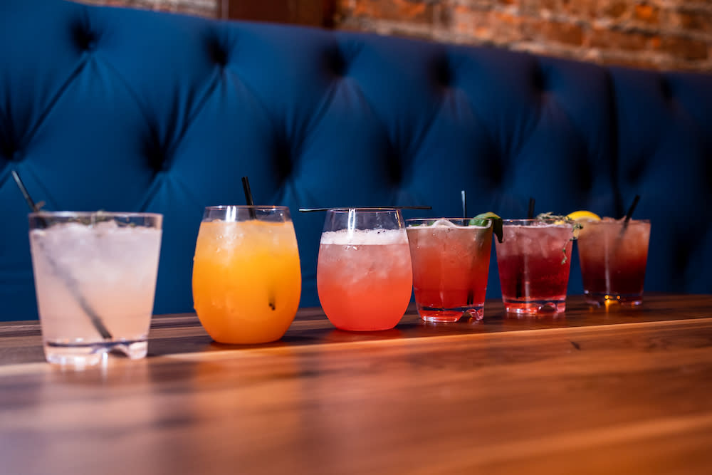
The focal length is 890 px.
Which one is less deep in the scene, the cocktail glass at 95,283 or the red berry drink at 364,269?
The cocktail glass
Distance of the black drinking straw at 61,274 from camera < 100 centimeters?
Yes
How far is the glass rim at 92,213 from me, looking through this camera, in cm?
60.8 centimeters
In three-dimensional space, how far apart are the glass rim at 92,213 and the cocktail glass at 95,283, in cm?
4.7 centimeters
